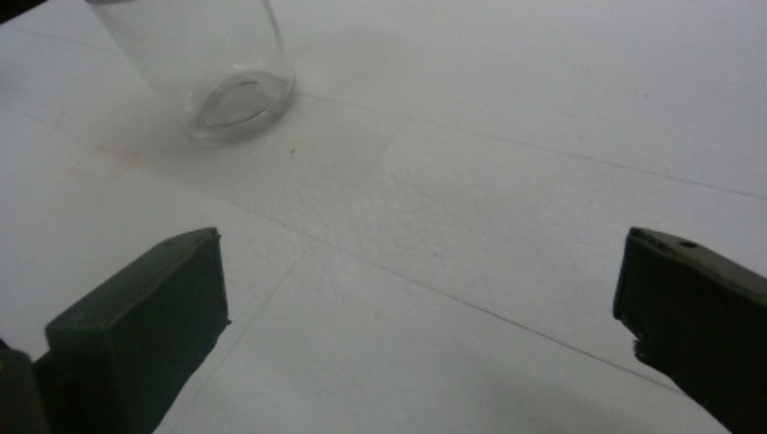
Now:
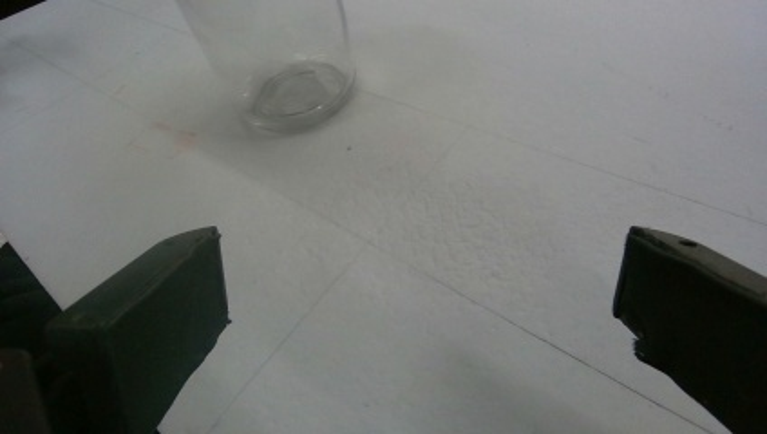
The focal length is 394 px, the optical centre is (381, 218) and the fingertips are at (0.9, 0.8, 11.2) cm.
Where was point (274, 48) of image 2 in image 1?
[209, 60]
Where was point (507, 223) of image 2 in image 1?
[447, 205]
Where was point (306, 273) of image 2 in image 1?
[255, 275]
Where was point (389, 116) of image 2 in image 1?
[331, 116]
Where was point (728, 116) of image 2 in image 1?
[644, 85]
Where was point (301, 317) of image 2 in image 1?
[251, 318]
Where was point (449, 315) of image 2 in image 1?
[395, 298]
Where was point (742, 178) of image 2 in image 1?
[659, 140]
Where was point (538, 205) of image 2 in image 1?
[475, 184]
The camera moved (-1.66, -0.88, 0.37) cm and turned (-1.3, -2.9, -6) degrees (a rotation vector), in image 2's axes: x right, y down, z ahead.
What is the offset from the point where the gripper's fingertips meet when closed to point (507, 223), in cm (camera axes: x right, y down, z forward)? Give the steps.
Same point in image 1: (447, 205)
Lens distortion: small
Without the rotation = (447, 205) rotated by (1.3, 2.9, 6) degrees = (469, 204)
Parallax in x = 469 − 507 = -38 px
Pixels from centre = 469 − 381 = 88 px
Depth = (focal length × move right − pixels from centre × move ahead) / parallax = (394 × (-1.66) − 88 × 0.37) / (-38) = (-654.04 − 32.56) / (-38) = -686.6 / (-38) = 18.1 cm
Right of the camera = (x − centre x) × depth / focal length = (507 − 381) × 18.1 / 394 = 5.8 cm
Down from the camera = (y − centre y) × depth / focal length = (223 − 218) × 18.1 / 394 = 0.2 cm
From the fingertips = (right, down, depth) − fingertips = (5.8, 0.2, 18.1) − (0.9, 0.8, 11.2) = (4.9, -0.6, 6.9) cm
If I closed now, would that point be between the fingertips? no
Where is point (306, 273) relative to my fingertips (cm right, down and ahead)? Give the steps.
Same point in image 1: (255, 275)
Lens distortion: small
Without the rotation = (255, 275) rotated by (1.3, 2.9, 6) degrees = (272, 253)
Parallax in x = 272 − 306 = -34 px
Pixels from centre = 272 − 381 = -109 px
Depth = (focal length × move right − pixels from centre × move ahead) / parallax = (394 × (-1.66) − (-109) × 0.37) / (-34) = (-654.04 − (-40.33)) / (-34) = -613.71 / (-34) = 18.1 cm
Right of the camera = (x − centre x) × depth / focal length = (306 − 381) × 18.1 / 394 = -3.4 cm
Down from the camera = (y − centre y) × depth / focal length = (273 − 218) × 18.1 / 394 = 2.5 cm
From the fingertips = (right, down, depth) − fingertips = (-3.4, 2.5, 18.1) − (0.9, 0.8, 11.2) = (-4.3, 1.7, 6.9) cm
If I closed now, would that point be between the fingertips? no
